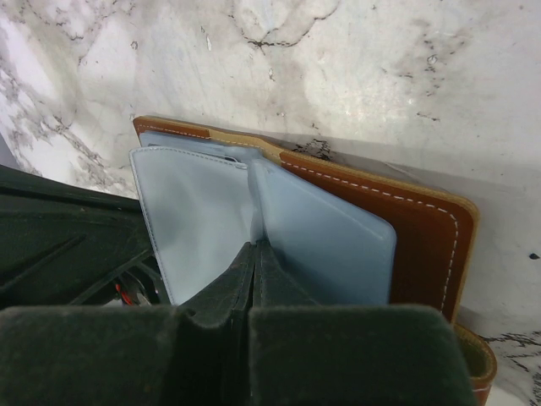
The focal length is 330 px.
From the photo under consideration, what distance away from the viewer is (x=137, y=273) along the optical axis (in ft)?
1.032

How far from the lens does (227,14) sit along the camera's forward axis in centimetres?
10.5

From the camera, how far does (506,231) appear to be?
0.081 metres

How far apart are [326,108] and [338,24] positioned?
23 millimetres

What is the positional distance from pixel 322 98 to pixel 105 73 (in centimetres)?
13.7

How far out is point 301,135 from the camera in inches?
4.30

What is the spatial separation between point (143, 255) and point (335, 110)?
10.4cm

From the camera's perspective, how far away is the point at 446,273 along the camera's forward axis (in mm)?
92

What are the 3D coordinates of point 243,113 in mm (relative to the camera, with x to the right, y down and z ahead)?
(-11, -33, 122)

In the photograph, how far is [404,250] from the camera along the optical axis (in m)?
0.096

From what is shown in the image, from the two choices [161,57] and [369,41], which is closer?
[369,41]

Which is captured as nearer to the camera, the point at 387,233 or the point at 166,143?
the point at 387,233

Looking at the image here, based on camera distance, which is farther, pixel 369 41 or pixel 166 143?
pixel 166 143

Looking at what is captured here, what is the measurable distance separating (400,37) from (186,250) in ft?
0.434

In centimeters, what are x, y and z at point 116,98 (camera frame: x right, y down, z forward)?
(-8.7, -5.9, 18.2)

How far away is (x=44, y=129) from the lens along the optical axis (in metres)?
0.307

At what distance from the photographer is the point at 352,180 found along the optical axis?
97mm

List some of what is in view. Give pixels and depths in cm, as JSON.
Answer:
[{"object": "card holder", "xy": [423, 238], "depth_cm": 9.1}]
